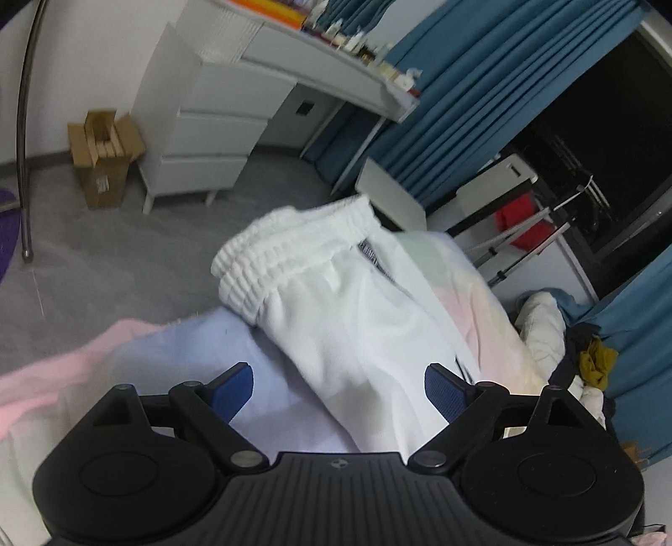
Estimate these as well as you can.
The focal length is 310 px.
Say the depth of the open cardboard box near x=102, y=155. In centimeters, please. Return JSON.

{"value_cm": 73.9}

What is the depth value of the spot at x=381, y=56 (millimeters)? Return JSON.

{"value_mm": 1461}

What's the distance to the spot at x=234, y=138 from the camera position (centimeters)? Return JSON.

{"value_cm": 100.4}

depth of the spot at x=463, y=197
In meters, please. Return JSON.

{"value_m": 1.375}

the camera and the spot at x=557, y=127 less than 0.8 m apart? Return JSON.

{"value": false}

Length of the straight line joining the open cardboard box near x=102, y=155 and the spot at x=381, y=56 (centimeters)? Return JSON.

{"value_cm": 157.7}

